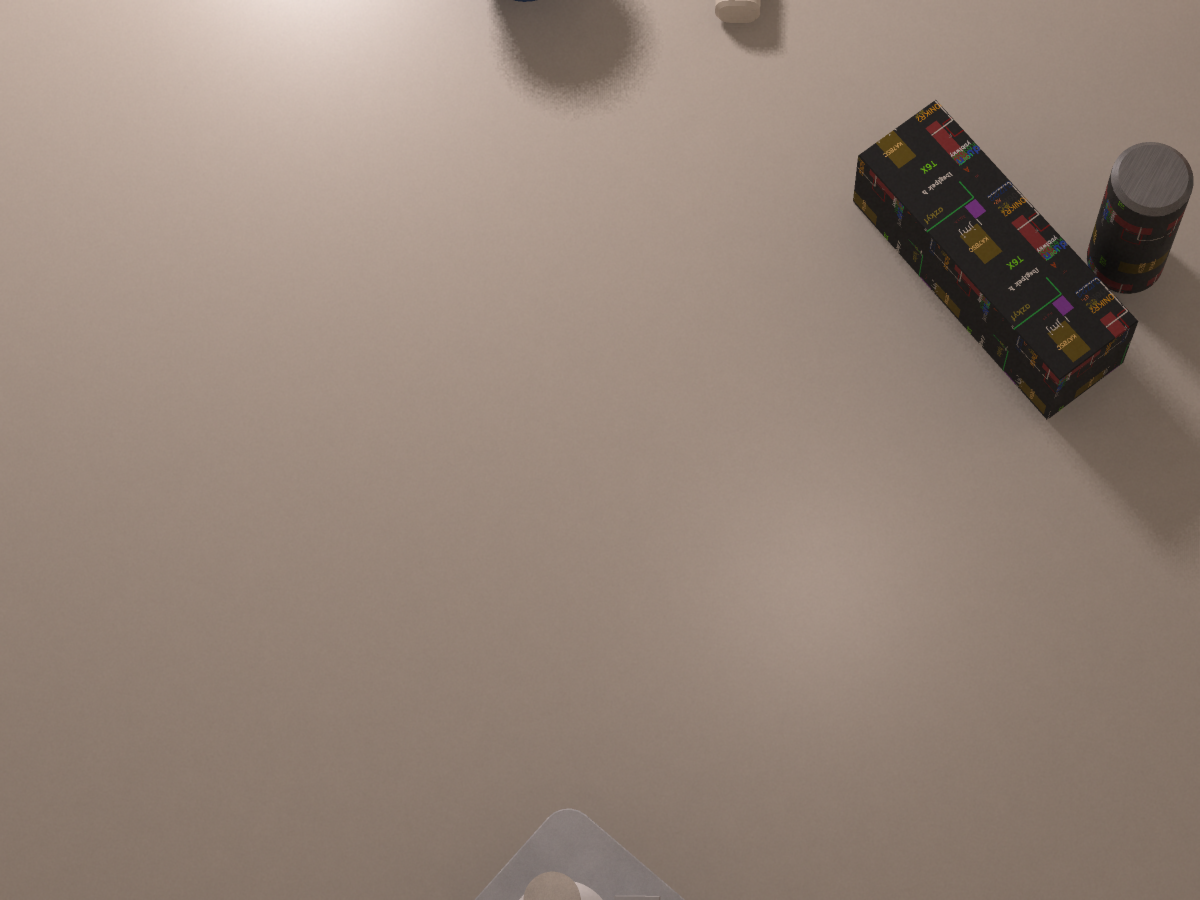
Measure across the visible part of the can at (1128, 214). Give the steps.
Actual size ≈ 5.2 cm
Opposite edges: (1101, 205), (1177, 230)
Apparent size = √((1177 - 1101)² + (230 - 205)²) = 80 px
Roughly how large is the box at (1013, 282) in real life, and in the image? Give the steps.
Actual size ≈ 21.8 cm
Opposite edges: (884, 136), (1100, 379)
Apparent size = √((1100 - 884)² + (379 - 136)²) = 325 px
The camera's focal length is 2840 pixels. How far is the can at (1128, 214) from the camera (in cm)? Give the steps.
Depth = focal length · actual size / apparent size = 2840 · 5.2 / 80 = 184.6 cm
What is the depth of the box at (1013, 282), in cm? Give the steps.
Depth = focal length · actual size / apparent size = 2840 · 21.8 / 325 = 190.5 cm
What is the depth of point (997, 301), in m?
1.873
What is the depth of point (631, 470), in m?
1.920
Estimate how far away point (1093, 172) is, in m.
1.985
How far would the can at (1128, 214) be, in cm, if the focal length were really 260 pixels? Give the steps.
Depth = focal length · actual size / apparent size = 260 · 5.2 / 80 = 16.9 cm
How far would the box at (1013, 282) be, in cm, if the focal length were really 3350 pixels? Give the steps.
Depth = focal length · actual size / apparent size = 3350 · 21.8 / 325 = 224.7 cm
